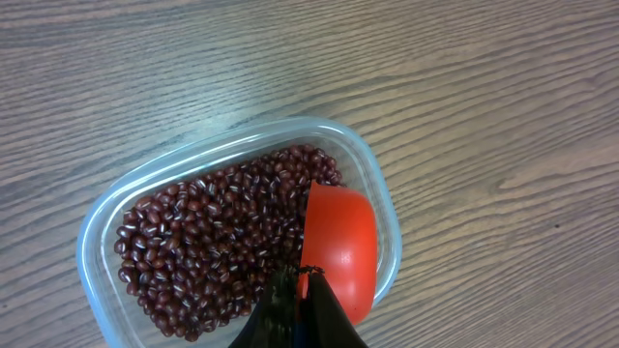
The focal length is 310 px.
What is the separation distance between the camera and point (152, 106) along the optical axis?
0.711 ft

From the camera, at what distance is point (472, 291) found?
10.83 inches

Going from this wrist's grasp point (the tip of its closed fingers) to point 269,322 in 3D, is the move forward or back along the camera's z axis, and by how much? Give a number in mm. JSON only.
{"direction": "back", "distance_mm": 31}

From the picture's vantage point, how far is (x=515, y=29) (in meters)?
0.285

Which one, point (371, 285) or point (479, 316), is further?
point (479, 316)

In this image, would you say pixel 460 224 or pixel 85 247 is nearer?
pixel 85 247

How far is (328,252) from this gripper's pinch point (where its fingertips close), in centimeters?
2.6

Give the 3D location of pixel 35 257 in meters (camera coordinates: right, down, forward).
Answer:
(-0.176, 0.055, 0.201)

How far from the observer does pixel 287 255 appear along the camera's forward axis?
20.2 cm

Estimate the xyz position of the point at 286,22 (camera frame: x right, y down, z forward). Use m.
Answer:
(-0.015, -0.114, 0.238)

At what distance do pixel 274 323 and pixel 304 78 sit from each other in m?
0.205

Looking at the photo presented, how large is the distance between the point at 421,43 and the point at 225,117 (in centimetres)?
17.4

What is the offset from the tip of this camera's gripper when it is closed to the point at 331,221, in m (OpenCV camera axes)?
(0.010, -0.015, 0.030)

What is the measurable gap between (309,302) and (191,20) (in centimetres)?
21.9

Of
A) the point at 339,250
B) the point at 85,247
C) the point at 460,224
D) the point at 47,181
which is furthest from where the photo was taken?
the point at 460,224

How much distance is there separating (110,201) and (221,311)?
0.090 m

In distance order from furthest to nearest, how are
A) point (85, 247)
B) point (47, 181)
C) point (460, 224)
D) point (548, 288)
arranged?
point (548, 288) → point (460, 224) → point (47, 181) → point (85, 247)

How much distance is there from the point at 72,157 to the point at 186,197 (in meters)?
0.094

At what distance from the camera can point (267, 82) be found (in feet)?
0.769

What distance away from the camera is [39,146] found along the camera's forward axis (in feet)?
0.661

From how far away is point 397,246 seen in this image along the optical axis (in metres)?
0.176

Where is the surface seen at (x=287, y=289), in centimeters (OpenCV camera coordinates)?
(-0.5, 2.9, 7.9)

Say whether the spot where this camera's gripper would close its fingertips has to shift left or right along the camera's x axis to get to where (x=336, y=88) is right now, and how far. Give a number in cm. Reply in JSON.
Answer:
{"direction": "right", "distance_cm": 2.3}

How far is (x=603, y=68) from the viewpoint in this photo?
0.309 meters

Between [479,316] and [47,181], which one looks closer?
[47,181]

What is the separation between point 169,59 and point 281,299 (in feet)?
0.667

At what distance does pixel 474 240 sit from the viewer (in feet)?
0.903
